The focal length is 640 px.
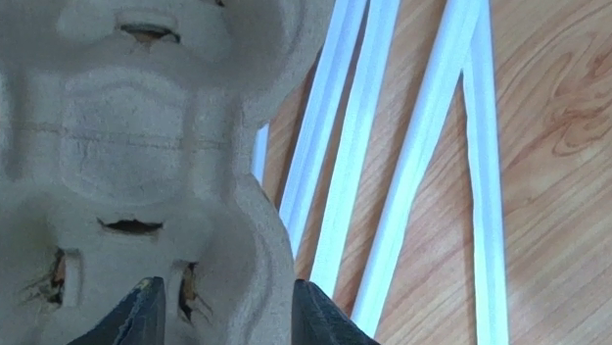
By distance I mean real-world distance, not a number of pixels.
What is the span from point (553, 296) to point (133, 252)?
0.164 meters

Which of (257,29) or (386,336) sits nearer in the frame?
(257,29)

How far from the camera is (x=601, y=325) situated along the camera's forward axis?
264mm

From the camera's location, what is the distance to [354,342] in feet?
0.339

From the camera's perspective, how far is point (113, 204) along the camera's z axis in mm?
175

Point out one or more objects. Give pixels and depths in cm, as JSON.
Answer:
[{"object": "grey pulp cup carrier", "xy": [133, 48], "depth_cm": 19.2}]

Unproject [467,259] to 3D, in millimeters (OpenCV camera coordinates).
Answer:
(61, 34, 252)

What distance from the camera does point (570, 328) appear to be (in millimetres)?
262

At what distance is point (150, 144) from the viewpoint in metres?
0.171

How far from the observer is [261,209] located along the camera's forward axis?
17.9 cm

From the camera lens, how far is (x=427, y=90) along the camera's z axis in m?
0.239

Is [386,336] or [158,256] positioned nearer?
[158,256]

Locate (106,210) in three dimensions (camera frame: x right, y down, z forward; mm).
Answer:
(-57, 11, 177)

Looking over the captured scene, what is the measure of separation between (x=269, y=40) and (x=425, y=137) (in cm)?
8.4

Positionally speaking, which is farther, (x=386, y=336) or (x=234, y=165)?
(x=386, y=336)

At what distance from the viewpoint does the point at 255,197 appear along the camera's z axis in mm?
180

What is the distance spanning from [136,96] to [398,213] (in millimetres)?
114

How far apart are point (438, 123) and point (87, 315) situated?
14.4 centimetres
